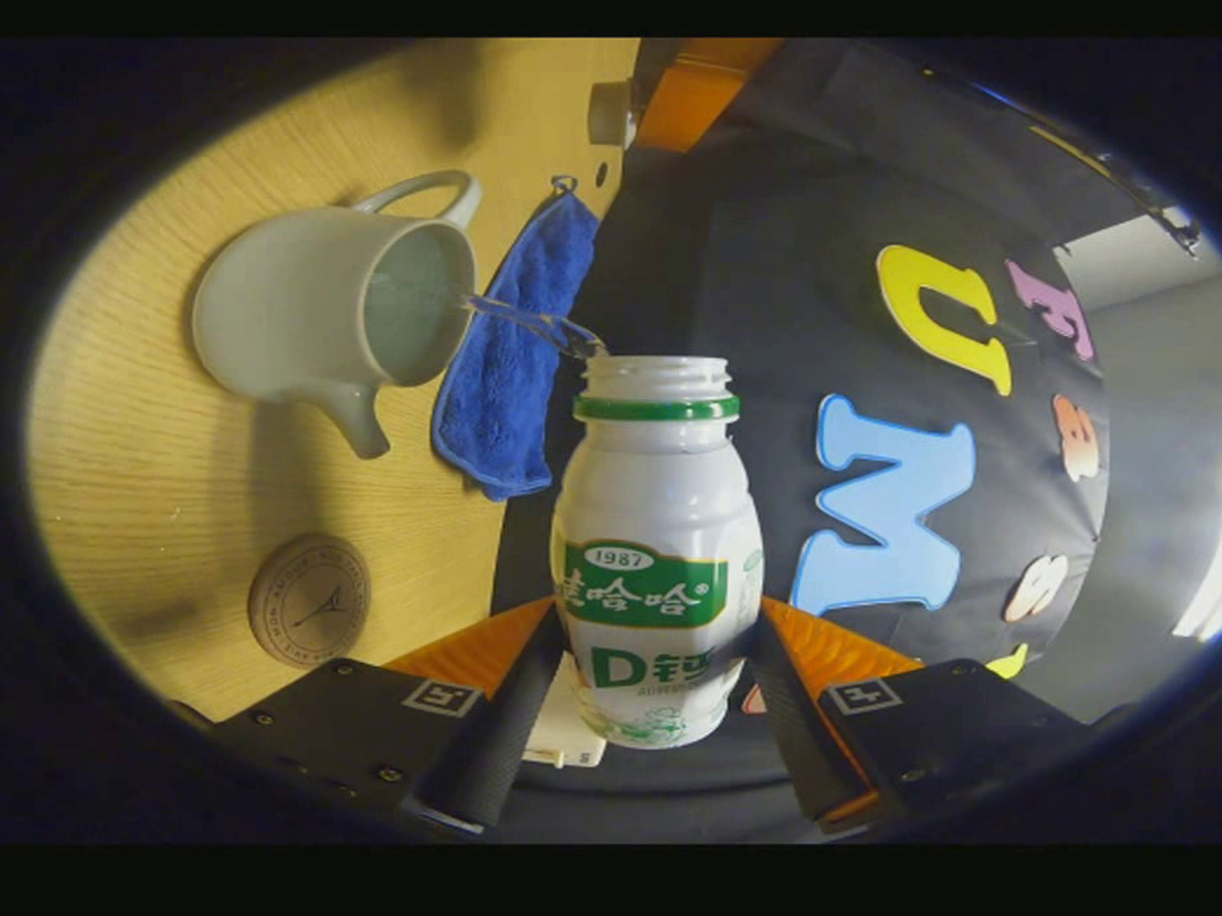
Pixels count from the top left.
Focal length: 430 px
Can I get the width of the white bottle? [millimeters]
56 millimeters.
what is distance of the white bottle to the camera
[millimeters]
99 millimeters.
